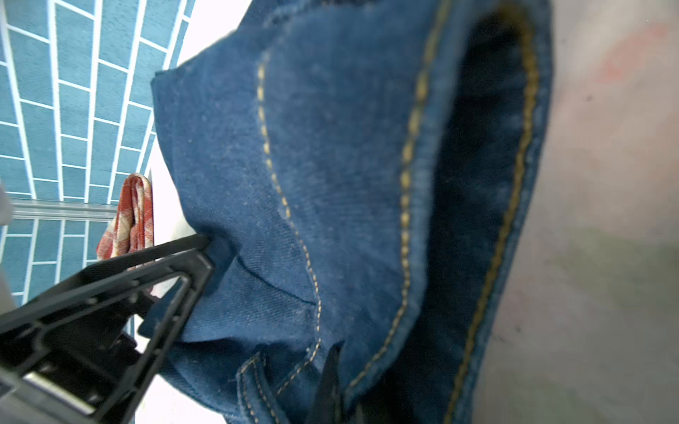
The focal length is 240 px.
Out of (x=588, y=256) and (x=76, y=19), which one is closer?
(x=588, y=256)

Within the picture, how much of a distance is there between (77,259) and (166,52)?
539 millimetres

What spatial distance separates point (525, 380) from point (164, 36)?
55.5 cm

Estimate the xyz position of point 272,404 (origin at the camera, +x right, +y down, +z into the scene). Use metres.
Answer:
(-0.033, 0.076, 0.106)

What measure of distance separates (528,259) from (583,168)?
0.027 meters

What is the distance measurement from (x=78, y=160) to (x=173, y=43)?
0.350 metres

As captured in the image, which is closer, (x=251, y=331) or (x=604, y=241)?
(x=604, y=241)

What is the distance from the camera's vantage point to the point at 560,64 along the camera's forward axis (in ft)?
0.219

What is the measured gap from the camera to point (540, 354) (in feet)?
0.222

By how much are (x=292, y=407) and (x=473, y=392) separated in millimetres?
76

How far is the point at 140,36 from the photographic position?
0.367 meters

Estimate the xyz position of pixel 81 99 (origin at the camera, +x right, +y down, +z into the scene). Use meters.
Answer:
(-0.460, -0.200, 0.416)

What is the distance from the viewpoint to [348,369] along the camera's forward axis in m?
0.077

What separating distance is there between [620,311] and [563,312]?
0.42 inches

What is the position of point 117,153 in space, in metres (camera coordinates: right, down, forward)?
(-0.504, -0.142, 0.527)

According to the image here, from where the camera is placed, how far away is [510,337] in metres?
0.073

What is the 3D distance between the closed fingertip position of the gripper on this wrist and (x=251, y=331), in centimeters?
6.2

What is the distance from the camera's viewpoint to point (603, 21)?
62 millimetres

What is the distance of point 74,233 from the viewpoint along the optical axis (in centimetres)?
60.2

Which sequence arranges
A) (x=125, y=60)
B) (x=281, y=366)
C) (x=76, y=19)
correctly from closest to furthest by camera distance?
(x=281, y=366), (x=76, y=19), (x=125, y=60)

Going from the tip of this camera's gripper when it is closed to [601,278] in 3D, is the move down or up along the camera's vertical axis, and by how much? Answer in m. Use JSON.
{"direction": "up", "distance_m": 0.037}

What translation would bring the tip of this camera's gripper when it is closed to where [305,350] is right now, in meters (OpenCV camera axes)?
(-0.019, 0.009, 0.023)

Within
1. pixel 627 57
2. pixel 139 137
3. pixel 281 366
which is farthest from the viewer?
pixel 139 137

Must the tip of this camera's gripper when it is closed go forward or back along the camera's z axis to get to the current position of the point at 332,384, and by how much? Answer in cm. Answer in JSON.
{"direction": "back", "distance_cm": 2.1}

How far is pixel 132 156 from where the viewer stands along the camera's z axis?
0.545 meters

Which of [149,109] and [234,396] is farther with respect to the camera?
[149,109]

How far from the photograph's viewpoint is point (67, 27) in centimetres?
33.3
